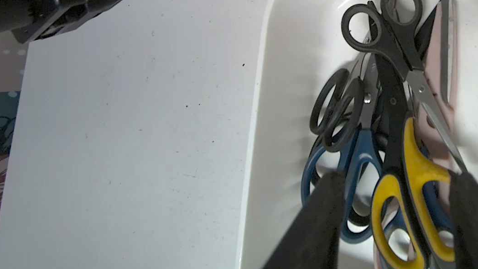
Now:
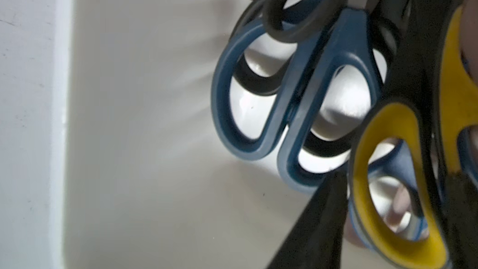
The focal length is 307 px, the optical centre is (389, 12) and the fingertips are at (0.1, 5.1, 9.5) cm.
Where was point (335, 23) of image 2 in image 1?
[356, 140]
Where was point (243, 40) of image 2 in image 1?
[314, 157]
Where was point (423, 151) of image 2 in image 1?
[404, 201]
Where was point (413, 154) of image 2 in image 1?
[395, 201]
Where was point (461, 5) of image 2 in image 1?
[413, 117]
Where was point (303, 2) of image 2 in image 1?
[341, 131]
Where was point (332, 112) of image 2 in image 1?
[365, 197]
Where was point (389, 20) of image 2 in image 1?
[382, 133]
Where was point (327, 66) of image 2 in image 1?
[355, 164]
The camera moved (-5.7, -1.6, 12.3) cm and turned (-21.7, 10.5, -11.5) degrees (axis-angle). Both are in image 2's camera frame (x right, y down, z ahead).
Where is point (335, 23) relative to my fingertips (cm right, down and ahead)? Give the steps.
In image 1: (356, 140)
Lens distortion: small
Without the rotation = (356, 140) rotated by (21.7, -10.5, 11.5) degrees = (289, 6)
Parallax in x = 289 - 335 = -46 px
Pixels from centre = 289 - 389 = -100 px
Depth = (focal length · move right - pixels from centre · move ahead) / parallax = (307 · (-5.7) - (-100) · 12.3) / (-46) = (-1749.9 - (-1230)) / (-46) = -519.9 / (-46) = 11.3 cm
Right of the camera = (x - centre x) · depth / focal length = (335 - 389) · 11.3 / 307 = -2.0 cm
Down from the camera = (y - centre y) · depth / focal length = (23 - 12) · 11.3 / 307 = 0.4 cm
Offset = (right, down, depth) - fingertips = (-2.0, 0.4, 11.3) - (0.1, 5.1, 9.5) = (-2.1, -4.7, 1.8) cm
Would closing now pinch that exact spot? no
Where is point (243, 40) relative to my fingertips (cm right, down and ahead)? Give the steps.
In image 1: (314, 157)
Lens distortion: small, but non-square pixels can throw off triangulation
Estimated depth ≈ 12.2 cm
Right of the camera = (x - centre x) · depth / focal length = (243 - 389) · 12.2 / 307 = -5.8 cm
Down from the camera = (y - centre y) · depth / focal length = (40 - 12) · 12.2 / 307 = 1.1 cm
Offset = (right, down, depth) - fingertips = (-5.8, 1.1, 12.2) - (0.1, 5.1, 9.5) = (-5.9, -4.0, 2.7) cm
Would closing now pinch that exact spot? no
